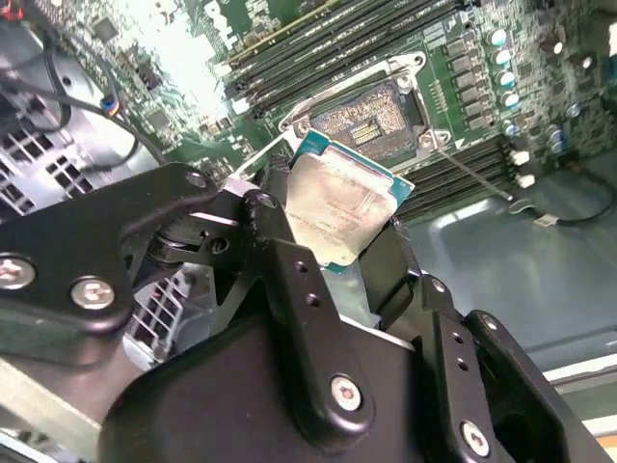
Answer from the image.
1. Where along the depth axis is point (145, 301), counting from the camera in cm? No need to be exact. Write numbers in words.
thirty centimetres
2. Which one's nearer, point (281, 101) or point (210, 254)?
point (210, 254)
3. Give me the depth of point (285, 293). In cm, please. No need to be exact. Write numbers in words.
eight centimetres
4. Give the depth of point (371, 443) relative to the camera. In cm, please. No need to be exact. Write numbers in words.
six centimetres
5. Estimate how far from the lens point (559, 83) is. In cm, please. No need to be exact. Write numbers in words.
twenty-four centimetres
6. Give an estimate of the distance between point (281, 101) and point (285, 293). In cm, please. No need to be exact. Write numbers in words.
twenty centimetres
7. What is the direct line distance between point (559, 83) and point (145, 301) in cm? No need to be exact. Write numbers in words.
thirty-three centimetres
